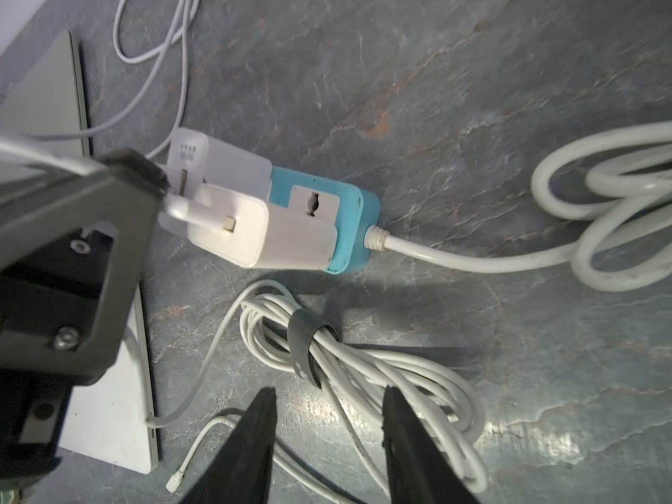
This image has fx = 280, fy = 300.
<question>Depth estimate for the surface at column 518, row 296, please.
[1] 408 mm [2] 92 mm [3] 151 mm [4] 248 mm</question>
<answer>3</answer>
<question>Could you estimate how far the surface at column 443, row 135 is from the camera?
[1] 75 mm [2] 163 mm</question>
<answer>2</answer>
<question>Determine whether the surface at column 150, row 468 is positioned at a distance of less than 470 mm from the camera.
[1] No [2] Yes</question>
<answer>2</answer>
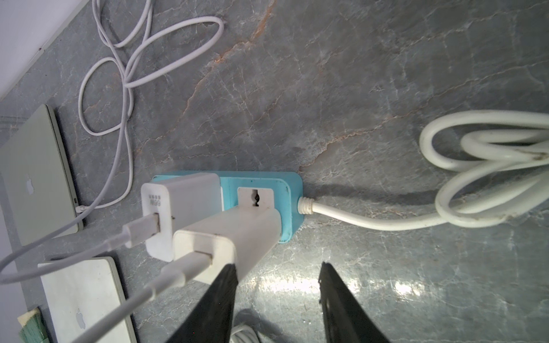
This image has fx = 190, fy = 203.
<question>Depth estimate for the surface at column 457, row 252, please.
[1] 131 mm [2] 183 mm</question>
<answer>1</answer>
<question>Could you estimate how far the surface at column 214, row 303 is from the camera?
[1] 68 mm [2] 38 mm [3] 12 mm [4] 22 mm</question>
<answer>1</answer>
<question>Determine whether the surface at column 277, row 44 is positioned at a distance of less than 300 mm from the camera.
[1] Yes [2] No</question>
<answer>1</answer>
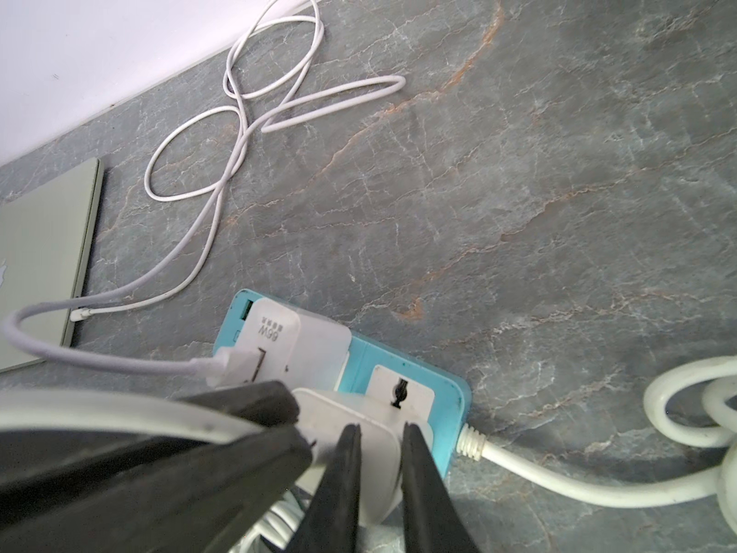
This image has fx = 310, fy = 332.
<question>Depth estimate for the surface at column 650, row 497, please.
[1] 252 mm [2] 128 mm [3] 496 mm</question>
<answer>2</answer>
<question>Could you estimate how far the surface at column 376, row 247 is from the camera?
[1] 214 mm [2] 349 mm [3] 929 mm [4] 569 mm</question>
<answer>1</answer>
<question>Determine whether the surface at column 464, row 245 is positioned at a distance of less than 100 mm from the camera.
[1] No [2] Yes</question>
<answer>1</answer>
